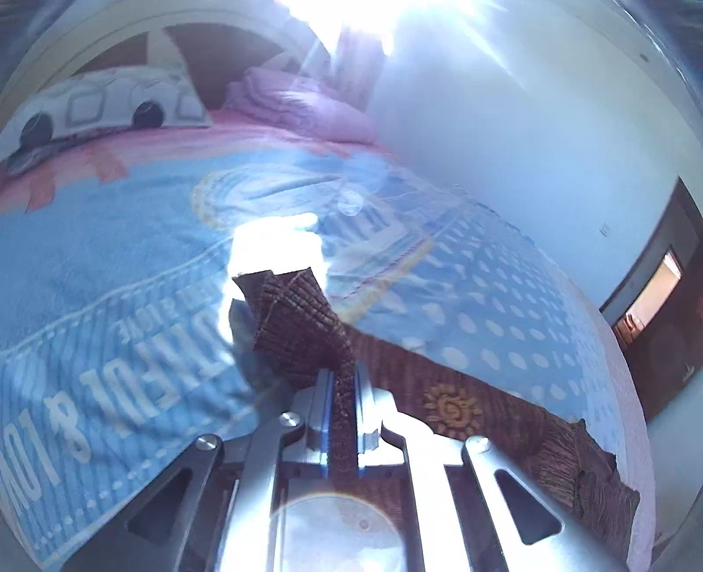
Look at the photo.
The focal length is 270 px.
the depth at the surface at (230, 136) in centimetres?
46.6 cm.
camera to the surface at (464, 148) distance pls
Use centimetres.
166.6 cm.
Judging from the image, how far is the surface at (251, 367) from the surface at (156, 144) in centimetres?
45.9 cm.
Straight-line distance, the surface at (196, 166) to the surface at (464, 148) in centimetres?
200.8 cm.
Compute the depth of the surface at (156, 144) in camera coordinates. Use centimetres.
33.3 cm.
I'm wondering how far the surface at (274, 163) is from the surface at (230, 136). Use centimetres.
16.5 cm.
The surface at (274, 163) nearer to the lens than the surface at (507, 135)? Answer yes or no.
Yes.
How far back from the lens is the surface at (251, 367) in centimetres?
15.7 cm.
